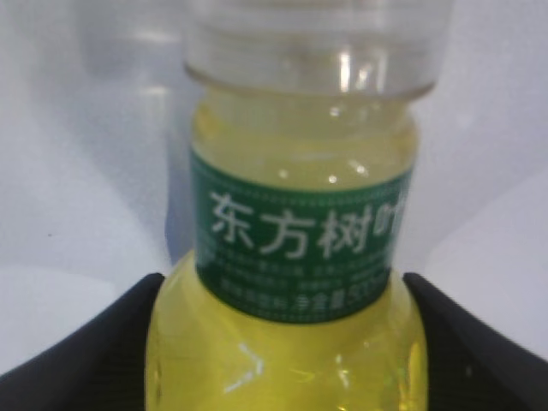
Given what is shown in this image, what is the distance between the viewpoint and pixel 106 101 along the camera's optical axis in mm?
105

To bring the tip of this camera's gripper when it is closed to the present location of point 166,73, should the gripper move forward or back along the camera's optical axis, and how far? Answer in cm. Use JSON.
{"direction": "back", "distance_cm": 1.8}

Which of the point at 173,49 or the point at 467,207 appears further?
the point at 467,207

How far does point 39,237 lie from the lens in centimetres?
12.6

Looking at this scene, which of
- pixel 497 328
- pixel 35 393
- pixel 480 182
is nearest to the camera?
pixel 35 393

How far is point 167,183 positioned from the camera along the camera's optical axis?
0.118 metres

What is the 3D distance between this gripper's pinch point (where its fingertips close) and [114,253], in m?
0.054

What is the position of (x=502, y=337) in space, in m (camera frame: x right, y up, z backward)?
(0.046, -0.029, -0.085)

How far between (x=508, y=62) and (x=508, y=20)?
0.033 ft

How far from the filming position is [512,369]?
0.073 m

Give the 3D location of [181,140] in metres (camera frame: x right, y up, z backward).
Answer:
(-0.025, 0.013, -0.112)

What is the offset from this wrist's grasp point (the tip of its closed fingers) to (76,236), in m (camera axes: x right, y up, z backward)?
(-0.061, 0.018, -0.006)

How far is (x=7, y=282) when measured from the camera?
0.441ft

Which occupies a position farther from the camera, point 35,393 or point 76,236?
point 76,236

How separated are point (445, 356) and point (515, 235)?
0.206 ft

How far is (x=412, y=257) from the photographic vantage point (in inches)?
5.35

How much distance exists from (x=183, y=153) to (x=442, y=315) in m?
0.075

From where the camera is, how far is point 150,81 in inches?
4.07

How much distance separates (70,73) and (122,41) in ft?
0.050

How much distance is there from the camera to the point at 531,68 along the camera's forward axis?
10.5 centimetres

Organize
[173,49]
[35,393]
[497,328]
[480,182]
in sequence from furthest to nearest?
1. [497,328]
2. [480,182]
3. [173,49]
4. [35,393]

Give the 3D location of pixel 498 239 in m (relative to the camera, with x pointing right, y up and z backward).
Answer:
(0.070, -0.015, -0.133)

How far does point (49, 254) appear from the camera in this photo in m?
0.129

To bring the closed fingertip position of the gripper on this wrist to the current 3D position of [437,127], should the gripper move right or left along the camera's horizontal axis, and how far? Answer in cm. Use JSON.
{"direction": "right", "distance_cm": 4.1}

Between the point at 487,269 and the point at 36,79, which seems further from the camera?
the point at 487,269

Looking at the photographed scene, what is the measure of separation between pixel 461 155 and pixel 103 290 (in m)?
0.117
